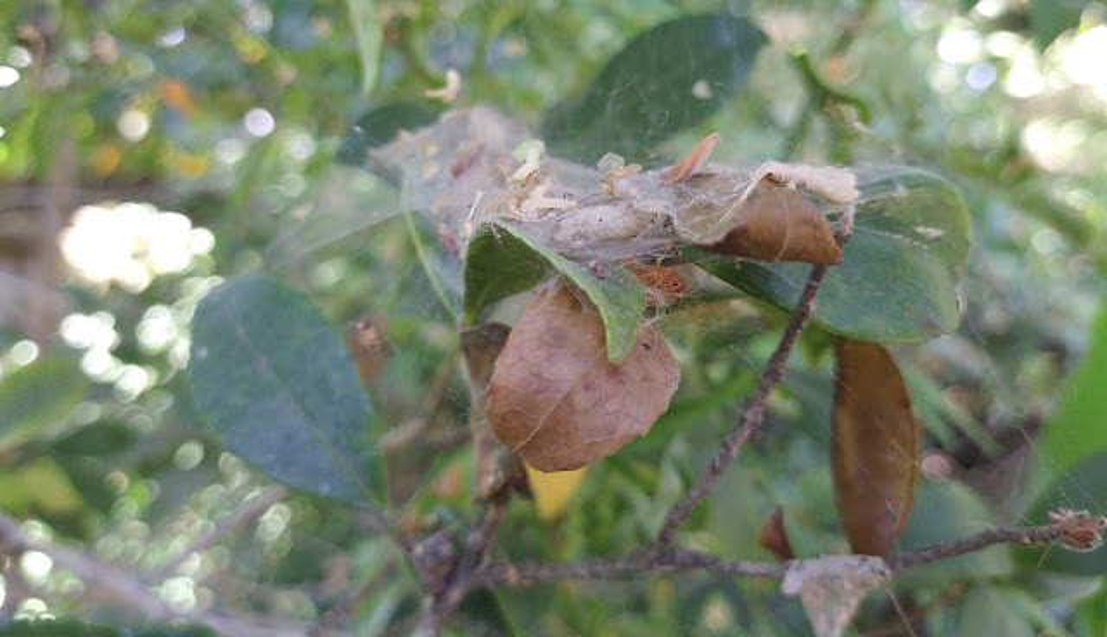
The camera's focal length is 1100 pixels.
For this image, determine the depth of the twig located at x=735, y=568.

219 millimetres.

how far away is the brown dried leaf located at x=872, y=447 from the camera in this shot

225 millimetres.

how far behind the debris in web located at x=611, y=198, depth-wise, is the green shrub leaves located at x=284, y=390?

50 millimetres.

How far is the green leaf located at x=876, y=262 from where the picture was taken?

212 millimetres.

